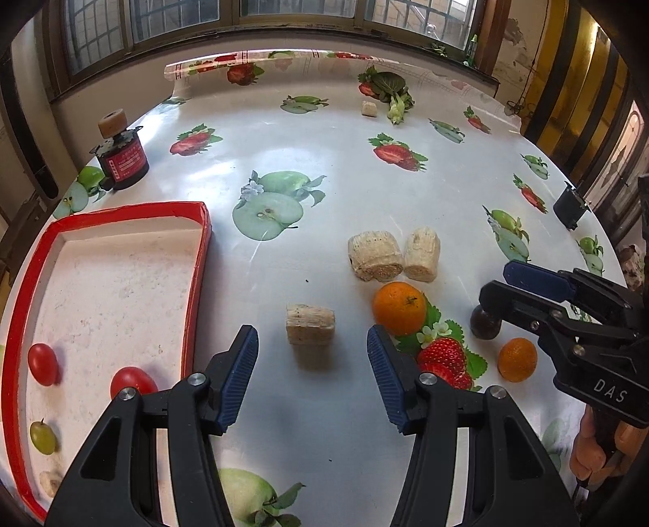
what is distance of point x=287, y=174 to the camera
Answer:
24.0 centimeters
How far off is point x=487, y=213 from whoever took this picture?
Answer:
23.9 centimeters
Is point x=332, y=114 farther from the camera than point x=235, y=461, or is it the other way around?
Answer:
point x=332, y=114
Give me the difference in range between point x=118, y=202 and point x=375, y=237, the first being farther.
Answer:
5.1 centimeters
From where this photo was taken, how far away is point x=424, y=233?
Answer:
17.2 centimeters
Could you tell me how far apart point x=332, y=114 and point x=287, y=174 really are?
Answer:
18.4 centimeters
